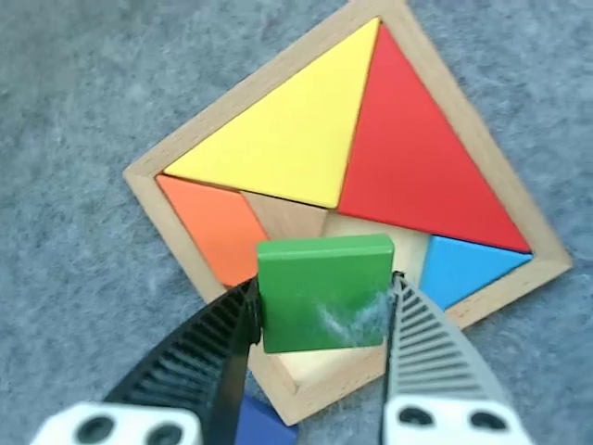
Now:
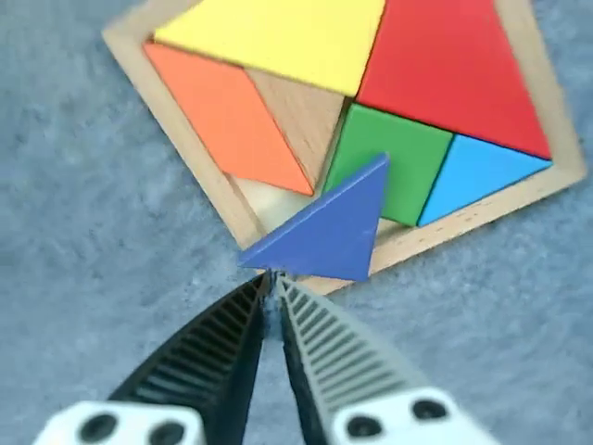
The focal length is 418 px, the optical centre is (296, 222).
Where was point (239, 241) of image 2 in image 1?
hidden
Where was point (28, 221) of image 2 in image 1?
[42, 312]
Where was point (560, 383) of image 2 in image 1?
out of view
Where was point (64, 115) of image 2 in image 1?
[86, 218]
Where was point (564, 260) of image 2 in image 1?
[560, 361]
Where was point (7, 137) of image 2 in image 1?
[37, 237]
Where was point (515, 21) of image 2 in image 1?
[469, 134]
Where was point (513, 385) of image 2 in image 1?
out of view
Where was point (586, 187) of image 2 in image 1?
[569, 284]
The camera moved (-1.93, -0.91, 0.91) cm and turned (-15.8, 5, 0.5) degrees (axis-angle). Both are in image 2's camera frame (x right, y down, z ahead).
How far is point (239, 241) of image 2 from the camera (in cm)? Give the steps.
Match in image 1: hidden, so can't triangulate
Depth by eye ≈ 15.7 cm
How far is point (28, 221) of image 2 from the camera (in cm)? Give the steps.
Match in image 1: (42, 312)
Lens distortion: small
Corrected for the turn = (42, 312) rotated by (15.8, -5, -0.5) degrees = (-4, 200)
Disparity in x = -4 - 28 = -32 px
Pixels from centre = -4 - 296 = -300 px
Depth = (focal length × move right - pixels from centre × move ahead) / disparity = (418 × (-1.93) - (-300) × 0.91) / (-32) = (-806.74 - (-273)) / (-32) = -533.74 / (-32) = 16.7 cm
